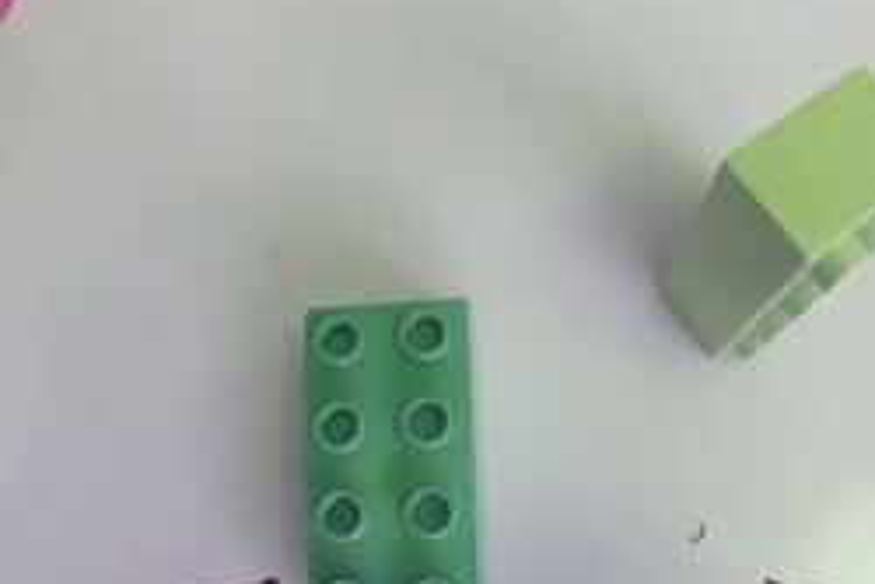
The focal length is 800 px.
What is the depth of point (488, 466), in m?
0.16
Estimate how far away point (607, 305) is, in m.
0.17
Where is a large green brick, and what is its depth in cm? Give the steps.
Location: (390, 470)
Edge pixels: (302, 474), (473, 469)
Span in pixels = √((473 − 302)² + (474 − 469)²) = 171 px
True span ≈ 3.1 cm
Depth = focal length × true span ÷ span in pixels = 800 × 3.1 ÷ 171 = 14.5 cm
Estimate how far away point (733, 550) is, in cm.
15.7
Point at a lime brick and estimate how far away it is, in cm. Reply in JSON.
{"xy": [803, 215], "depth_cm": 10.3}
